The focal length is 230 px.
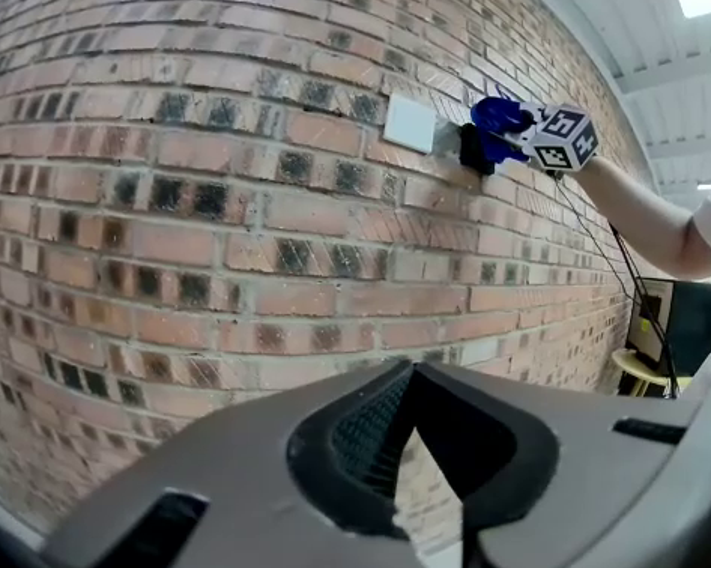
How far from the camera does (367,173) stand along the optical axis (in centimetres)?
31.9

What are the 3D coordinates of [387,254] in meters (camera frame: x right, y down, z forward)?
(0.049, -0.046, 0.353)

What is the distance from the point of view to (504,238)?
1.369ft

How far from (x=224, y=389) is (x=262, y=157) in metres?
0.338

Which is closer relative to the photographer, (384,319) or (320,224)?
(320,224)

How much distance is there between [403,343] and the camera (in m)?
0.392

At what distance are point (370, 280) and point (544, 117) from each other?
382 mm

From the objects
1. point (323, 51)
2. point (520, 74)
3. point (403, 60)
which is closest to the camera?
point (323, 51)

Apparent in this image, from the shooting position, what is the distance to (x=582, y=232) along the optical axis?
0.529 metres

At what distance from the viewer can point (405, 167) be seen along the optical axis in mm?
332

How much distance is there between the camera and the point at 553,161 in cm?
22.4

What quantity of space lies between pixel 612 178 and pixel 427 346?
44.2cm

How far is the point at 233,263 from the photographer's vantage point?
0.300 meters

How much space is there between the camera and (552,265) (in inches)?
19.36

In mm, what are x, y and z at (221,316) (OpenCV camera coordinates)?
(-186, 47, 308)

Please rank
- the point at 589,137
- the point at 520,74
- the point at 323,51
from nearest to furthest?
the point at 589,137 → the point at 323,51 → the point at 520,74

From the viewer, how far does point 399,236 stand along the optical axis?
1.155ft

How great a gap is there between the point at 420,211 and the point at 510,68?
1.717ft

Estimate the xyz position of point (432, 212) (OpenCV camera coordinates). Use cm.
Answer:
(13.0, -12.2, 35.9)

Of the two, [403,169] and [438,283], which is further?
[438,283]

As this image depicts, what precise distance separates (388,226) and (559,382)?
36.20 inches

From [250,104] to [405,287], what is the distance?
0.367 meters
